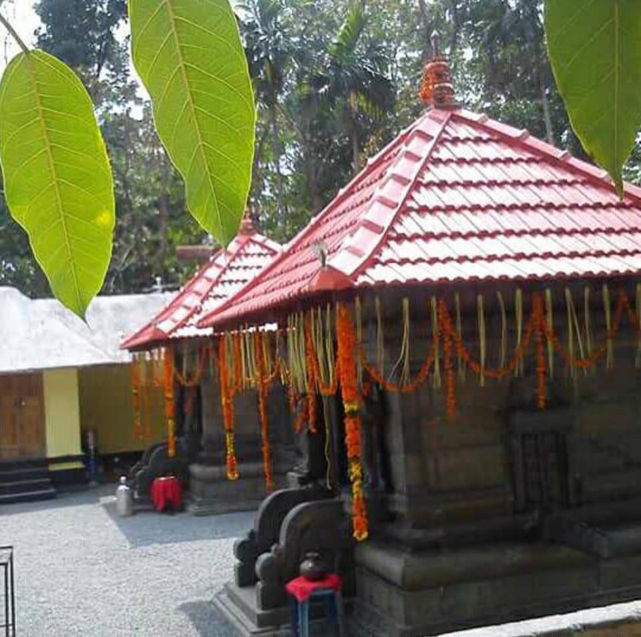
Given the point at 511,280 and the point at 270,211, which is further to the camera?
the point at 270,211

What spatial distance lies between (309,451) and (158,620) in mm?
1607

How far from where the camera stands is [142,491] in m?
10.6

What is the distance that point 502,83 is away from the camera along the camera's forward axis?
19656 mm

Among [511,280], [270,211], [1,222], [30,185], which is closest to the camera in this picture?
[30,185]

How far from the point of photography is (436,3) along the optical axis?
1973 centimetres

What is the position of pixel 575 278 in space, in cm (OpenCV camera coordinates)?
(124, -19, 421)

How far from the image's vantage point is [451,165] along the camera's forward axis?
5.24 meters

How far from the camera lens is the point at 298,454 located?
10180 millimetres

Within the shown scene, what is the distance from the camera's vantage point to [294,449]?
10312 millimetres

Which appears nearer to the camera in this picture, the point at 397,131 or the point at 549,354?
the point at 549,354

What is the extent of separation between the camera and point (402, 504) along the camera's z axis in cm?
484

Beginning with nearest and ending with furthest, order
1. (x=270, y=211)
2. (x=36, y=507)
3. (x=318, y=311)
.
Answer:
(x=318, y=311)
(x=36, y=507)
(x=270, y=211)

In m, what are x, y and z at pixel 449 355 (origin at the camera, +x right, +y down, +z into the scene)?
(0.69, 0.20, 4.60)

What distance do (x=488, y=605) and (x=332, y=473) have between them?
5.40ft

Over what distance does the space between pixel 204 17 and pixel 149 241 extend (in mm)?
20380

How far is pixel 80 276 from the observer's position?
46cm

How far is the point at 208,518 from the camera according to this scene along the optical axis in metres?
9.68

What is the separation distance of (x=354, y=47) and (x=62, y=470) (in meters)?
10.3

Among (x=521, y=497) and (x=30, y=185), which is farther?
(x=521, y=497)

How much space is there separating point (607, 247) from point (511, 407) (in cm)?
109

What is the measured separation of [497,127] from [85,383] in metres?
11.2

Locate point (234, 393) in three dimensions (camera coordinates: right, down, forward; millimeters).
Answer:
(-893, 782, 9000)
